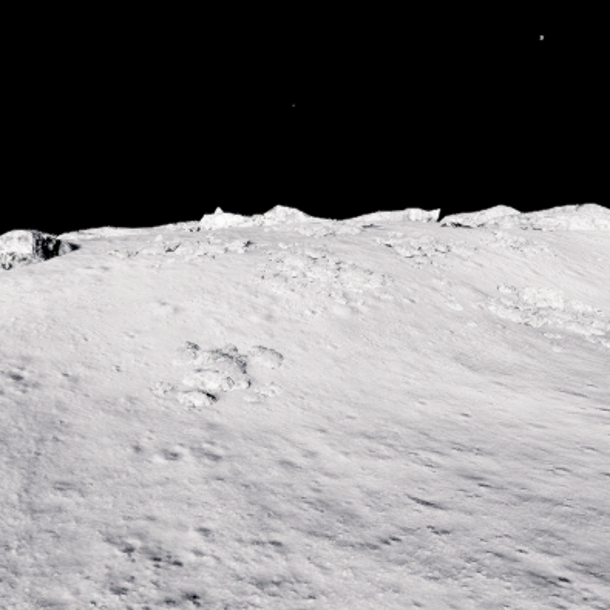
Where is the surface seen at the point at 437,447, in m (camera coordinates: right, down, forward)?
(4.14, 4.41, 15.31)

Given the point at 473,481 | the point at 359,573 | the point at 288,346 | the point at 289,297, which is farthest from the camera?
the point at 289,297

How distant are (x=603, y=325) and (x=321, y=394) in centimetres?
1889

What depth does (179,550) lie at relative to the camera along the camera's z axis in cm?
1023

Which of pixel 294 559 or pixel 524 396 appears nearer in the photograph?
pixel 294 559

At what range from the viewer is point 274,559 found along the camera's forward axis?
10020 millimetres

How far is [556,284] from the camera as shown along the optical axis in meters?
35.2

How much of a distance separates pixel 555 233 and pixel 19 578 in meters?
52.4

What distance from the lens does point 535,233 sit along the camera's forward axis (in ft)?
159

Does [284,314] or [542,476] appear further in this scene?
[284,314]

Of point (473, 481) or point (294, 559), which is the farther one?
point (473, 481)

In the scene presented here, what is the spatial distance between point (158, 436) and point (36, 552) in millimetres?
5171

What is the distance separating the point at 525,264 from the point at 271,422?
1168 inches

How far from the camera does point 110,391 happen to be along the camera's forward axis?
57.9ft

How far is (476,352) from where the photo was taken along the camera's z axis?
2284 cm

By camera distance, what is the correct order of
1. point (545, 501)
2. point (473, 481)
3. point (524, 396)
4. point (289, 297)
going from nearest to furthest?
point (545, 501), point (473, 481), point (524, 396), point (289, 297)

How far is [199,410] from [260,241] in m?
22.5

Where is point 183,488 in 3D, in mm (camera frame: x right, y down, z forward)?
(-3046, 4616, 12559)

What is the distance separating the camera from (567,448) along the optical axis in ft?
49.9

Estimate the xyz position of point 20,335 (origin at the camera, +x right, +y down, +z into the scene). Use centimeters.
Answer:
(-1237, 135, 2190)

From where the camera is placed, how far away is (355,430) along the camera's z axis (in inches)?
635

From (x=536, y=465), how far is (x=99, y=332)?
60.0 ft

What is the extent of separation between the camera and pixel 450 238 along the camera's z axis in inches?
1646
